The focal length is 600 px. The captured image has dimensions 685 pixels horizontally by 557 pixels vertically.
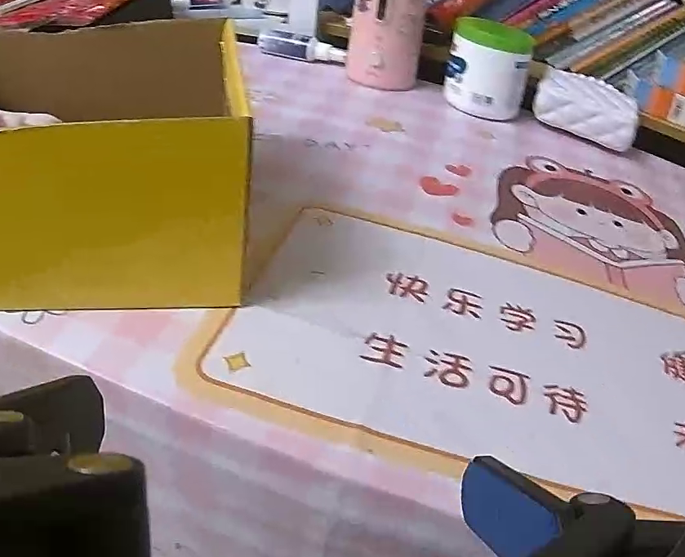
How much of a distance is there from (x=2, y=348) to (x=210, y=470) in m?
0.143

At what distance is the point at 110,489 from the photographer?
7.1cm

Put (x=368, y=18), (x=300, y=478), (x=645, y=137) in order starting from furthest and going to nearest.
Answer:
(x=645, y=137) → (x=368, y=18) → (x=300, y=478)

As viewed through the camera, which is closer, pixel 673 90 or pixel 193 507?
pixel 193 507

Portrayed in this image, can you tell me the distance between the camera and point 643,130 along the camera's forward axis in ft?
2.340

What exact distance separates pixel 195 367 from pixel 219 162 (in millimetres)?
107

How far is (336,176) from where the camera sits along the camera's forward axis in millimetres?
501

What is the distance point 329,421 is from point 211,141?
148mm

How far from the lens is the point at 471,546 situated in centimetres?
26.5

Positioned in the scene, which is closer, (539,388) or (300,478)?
(300,478)

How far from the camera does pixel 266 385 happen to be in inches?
12.15

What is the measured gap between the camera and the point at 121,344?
0.315 metres

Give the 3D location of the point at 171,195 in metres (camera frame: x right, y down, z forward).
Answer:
(-0.085, -0.042, 0.296)

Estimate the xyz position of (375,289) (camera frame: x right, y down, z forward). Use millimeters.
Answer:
(21, 7, 385)

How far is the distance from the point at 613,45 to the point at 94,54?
643mm

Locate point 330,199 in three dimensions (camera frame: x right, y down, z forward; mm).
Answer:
(-9, -61, 467)

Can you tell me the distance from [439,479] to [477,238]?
0.224m

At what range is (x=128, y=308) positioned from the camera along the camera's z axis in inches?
13.19

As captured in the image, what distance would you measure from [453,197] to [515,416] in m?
0.234

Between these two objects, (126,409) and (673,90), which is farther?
(673,90)

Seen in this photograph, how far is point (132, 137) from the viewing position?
0.272m

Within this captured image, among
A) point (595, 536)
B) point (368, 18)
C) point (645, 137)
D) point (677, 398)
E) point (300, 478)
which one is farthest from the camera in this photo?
point (645, 137)

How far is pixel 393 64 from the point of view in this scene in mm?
677
